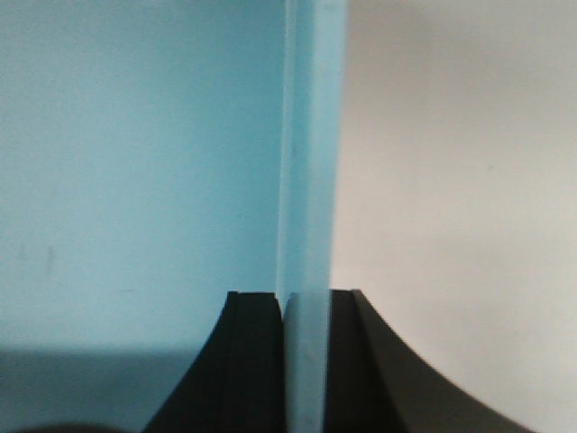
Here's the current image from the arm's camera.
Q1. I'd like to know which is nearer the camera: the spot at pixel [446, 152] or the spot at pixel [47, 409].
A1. The spot at pixel [47, 409].

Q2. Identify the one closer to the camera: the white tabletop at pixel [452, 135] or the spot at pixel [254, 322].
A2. The spot at pixel [254, 322].

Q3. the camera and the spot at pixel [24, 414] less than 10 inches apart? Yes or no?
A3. Yes.

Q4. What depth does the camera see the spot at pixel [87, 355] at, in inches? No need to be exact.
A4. 8 inches.

